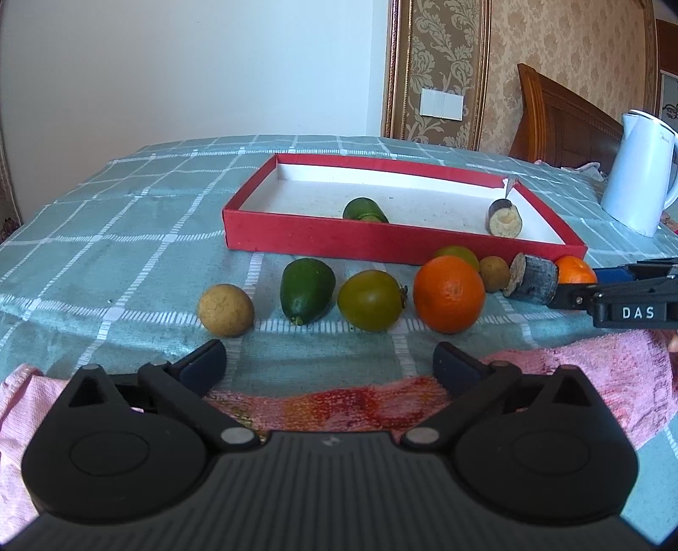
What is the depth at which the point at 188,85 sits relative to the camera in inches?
28.02

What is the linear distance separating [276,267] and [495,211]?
216 mm

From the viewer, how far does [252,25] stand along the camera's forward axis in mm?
670

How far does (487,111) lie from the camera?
1001 mm

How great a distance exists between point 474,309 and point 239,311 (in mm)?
125

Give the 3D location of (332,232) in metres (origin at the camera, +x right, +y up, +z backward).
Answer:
(0.001, 0.025, -0.223)

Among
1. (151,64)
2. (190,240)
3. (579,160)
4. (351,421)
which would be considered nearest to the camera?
(351,421)

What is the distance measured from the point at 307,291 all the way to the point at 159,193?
0.953 ft

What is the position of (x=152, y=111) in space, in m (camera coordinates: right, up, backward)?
(-0.507, 0.445, -0.712)

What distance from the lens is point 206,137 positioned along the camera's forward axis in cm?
81.1

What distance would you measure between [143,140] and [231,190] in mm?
639

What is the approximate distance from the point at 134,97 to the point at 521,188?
94.5 centimetres

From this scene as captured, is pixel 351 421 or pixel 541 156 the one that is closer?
pixel 351 421

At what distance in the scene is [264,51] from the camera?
72.6cm

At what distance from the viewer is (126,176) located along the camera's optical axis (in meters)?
0.41

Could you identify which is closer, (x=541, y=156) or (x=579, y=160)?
(x=541, y=156)

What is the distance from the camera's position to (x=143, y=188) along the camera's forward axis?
14.31 inches

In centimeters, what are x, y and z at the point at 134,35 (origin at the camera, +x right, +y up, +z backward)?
(-54.7, 64.7, -56.6)

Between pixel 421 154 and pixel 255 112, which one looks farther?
pixel 255 112

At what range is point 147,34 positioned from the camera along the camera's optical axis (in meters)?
0.58

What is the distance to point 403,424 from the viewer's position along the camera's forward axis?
4.36 inches

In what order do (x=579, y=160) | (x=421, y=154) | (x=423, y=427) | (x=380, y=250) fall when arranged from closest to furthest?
(x=423, y=427), (x=380, y=250), (x=421, y=154), (x=579, y=160)

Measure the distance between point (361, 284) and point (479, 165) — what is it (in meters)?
0.52
